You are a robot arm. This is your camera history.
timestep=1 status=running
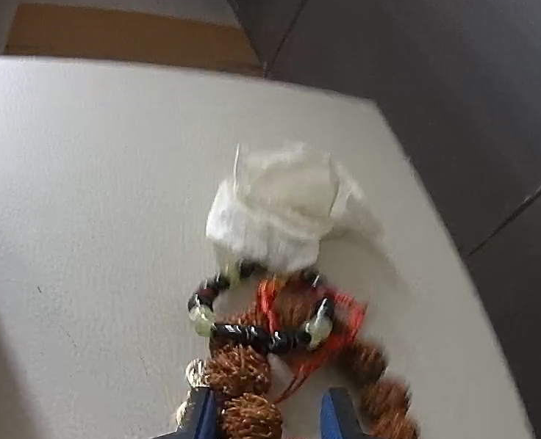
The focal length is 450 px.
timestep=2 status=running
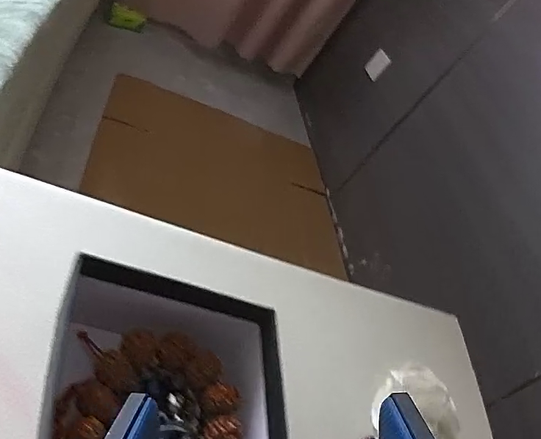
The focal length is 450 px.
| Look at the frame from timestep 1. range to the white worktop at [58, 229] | 16.8 cm |
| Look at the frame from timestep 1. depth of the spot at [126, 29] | 109.1 cm |
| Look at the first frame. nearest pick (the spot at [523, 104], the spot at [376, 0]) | The spot at [523, 104] |
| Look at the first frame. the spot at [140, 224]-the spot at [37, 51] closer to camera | The spot at [140, 224] |
